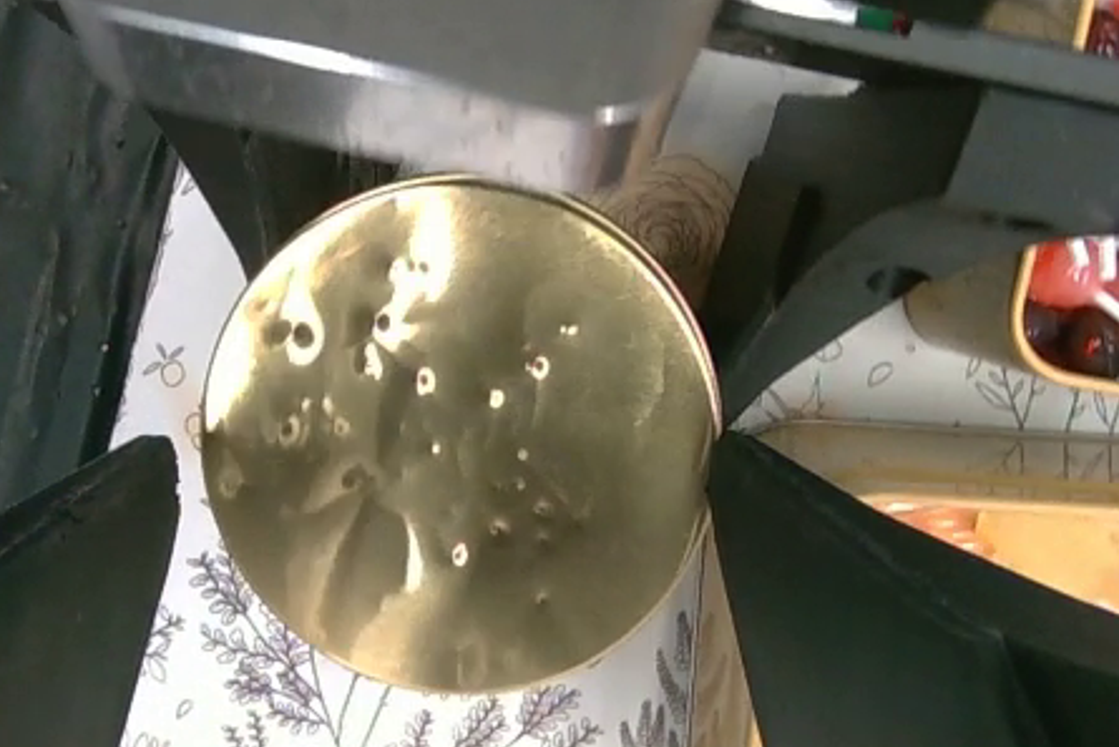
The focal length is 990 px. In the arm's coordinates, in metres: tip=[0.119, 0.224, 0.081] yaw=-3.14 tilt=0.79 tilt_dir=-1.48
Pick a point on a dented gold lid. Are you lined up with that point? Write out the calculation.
Dented gold lid: at (463, 396)
Going straight down, the gripper lands at: (444, 455)
Gap right in the image ≈ 0.003 m
Gap up in the image ≈ 0.009 m
Image right, in the arm's axes = (cos(yaw), sin(yaw)) = (cos(-3.14), sin(-3.14)) = (-1.000, -0.002)
Image up, in the arm's axes = (-sin(yaw), cos(yaw)) = (0.002, -1.000)
Move = gap right · image right + gap up · image up = 0.003 · (-1.000, -0.002) + 0.009 · (0.002, -1.000) = (-0.003, -0.009) m
Goal = tip + move = (0.119, 0.224) + (-0.003, -0.009) = (0.116, 0.215) m
Length of the move = √((-0.003)² + (-0.009)²) = 0.009 m
Lined up (within 0.02 m)? 0.009 < 0.02, so yes
